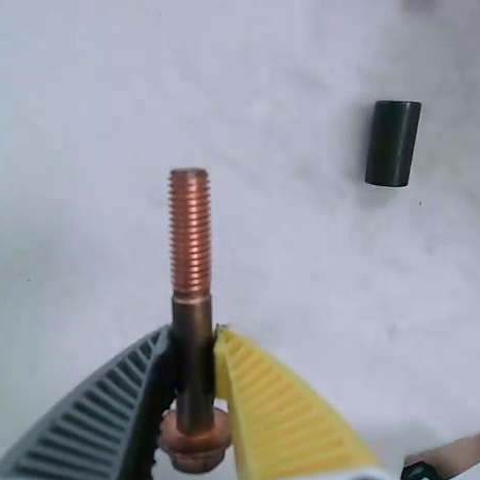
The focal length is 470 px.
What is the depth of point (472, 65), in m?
0.19
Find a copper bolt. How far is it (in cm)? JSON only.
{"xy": [189, 248], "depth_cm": 11.1}
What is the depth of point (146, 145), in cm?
21.8
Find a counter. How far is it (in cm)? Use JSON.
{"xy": [4, 155], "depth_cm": 22.7}
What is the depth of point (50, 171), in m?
0.23
